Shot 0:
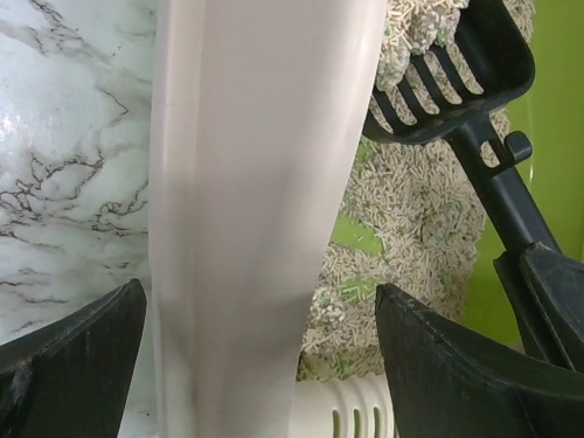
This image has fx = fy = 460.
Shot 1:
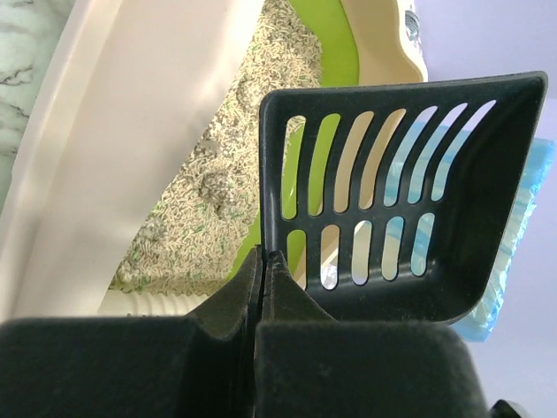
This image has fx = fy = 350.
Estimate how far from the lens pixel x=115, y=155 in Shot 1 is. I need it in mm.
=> 147
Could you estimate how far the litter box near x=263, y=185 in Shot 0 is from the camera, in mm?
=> 126
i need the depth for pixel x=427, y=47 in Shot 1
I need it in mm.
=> 751
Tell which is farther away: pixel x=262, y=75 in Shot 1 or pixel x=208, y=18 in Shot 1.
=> pixel x=262, y=75 in Shot 1
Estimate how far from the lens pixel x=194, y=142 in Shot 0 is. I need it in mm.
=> 141
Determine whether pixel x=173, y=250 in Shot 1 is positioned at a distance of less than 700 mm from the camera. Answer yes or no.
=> Yes
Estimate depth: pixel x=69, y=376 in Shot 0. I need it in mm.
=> 93
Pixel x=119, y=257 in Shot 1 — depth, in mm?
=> 158
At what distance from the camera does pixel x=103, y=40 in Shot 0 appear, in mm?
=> 212
